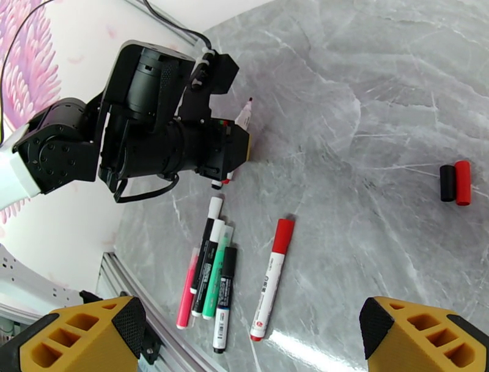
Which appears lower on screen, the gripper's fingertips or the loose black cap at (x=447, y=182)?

The gripper's fingertips.

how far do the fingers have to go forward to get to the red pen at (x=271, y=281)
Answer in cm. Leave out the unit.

13.3

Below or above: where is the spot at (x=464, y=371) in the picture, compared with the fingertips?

Below.

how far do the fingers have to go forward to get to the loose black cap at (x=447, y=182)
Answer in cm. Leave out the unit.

10.2

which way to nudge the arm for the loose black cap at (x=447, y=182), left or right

right

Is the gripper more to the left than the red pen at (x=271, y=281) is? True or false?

True.

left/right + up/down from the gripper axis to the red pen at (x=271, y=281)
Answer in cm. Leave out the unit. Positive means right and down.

2.0, 12.8

